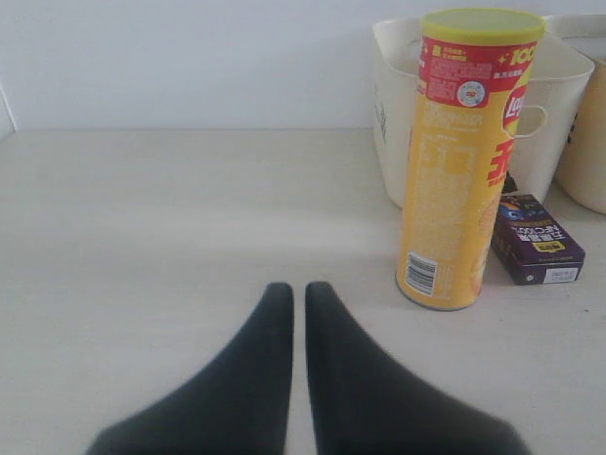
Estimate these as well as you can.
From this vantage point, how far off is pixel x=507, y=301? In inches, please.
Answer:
14.8 inches
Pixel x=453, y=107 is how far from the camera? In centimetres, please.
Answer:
28.9 centimetres
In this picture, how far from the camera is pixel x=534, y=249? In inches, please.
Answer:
14.8 inches
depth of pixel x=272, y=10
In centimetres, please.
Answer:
58.4 centimetres
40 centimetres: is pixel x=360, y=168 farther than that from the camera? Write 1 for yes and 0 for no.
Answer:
1
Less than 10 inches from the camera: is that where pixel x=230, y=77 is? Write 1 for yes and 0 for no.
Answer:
0
